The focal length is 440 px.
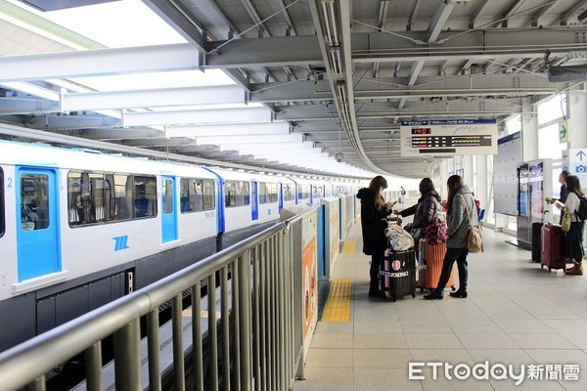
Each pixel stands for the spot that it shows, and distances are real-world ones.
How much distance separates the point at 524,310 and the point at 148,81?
8117 mm

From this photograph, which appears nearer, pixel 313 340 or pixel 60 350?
pixel 60 350

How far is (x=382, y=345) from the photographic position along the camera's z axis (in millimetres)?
4473

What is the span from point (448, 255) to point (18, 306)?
524 centimetres

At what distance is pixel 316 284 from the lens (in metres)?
5.12

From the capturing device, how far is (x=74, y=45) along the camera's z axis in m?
7.35

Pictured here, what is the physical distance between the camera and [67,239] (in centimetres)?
562

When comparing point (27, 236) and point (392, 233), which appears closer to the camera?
point (27, 236)

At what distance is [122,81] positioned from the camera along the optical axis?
9.29m

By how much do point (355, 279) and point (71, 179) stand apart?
189 inches

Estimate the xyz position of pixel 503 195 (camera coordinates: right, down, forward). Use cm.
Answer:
(603, -1, 1266)

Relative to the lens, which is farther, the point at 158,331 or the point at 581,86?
the point at 581,86

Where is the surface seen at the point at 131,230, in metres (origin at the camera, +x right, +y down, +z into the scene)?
(-2.64, 0.57, 7.18)

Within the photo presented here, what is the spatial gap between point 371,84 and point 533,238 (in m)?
4.53

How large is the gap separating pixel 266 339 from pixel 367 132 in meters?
14.7

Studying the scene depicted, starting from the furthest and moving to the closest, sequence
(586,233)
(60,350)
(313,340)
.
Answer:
(586,233), (313,340), (60,350)

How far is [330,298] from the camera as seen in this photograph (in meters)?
6.44

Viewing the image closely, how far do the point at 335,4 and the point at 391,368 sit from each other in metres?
3.33

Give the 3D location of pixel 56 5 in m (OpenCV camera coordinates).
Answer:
(-2.27, -1.82, 4.21)

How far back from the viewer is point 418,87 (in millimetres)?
8969

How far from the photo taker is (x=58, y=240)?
17.9ft

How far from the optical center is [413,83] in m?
8.73

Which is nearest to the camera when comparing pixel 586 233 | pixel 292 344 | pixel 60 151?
pixel 292 344
